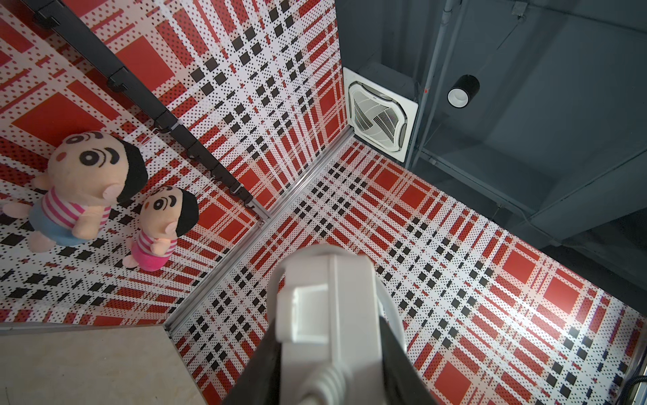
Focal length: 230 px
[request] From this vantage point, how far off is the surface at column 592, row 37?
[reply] 1690 millimeters
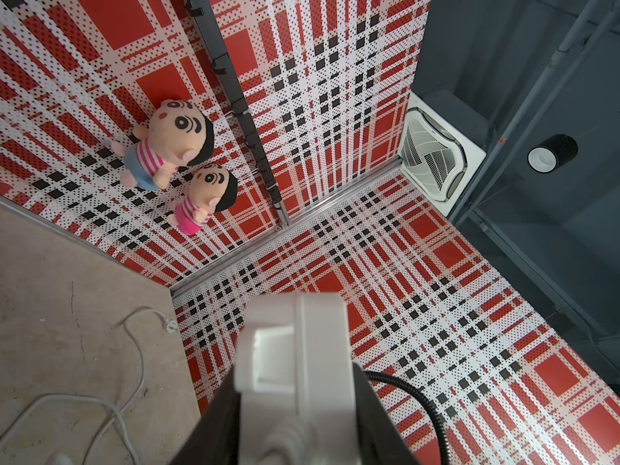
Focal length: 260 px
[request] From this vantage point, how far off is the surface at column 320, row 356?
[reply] 74 millimeters
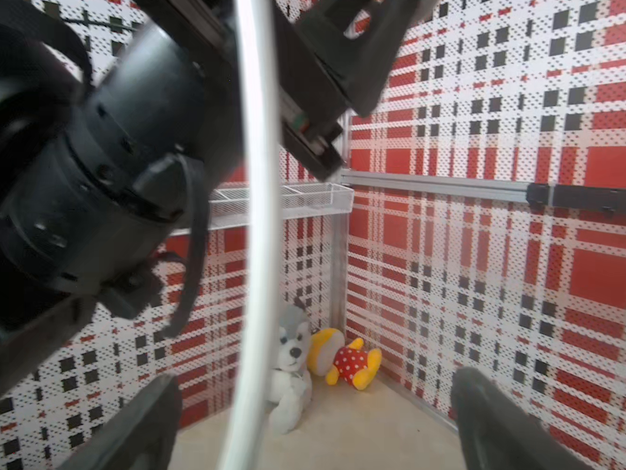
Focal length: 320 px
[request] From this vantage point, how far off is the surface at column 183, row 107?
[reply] 101 millimeters
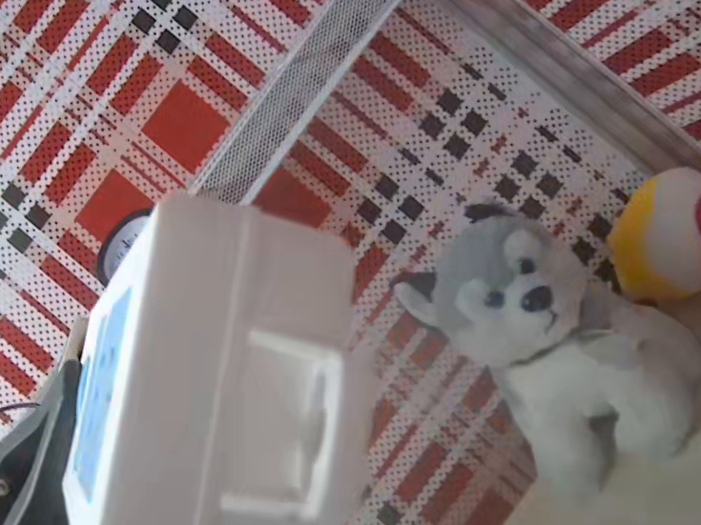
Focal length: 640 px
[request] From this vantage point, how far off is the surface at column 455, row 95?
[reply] 789 millimeters
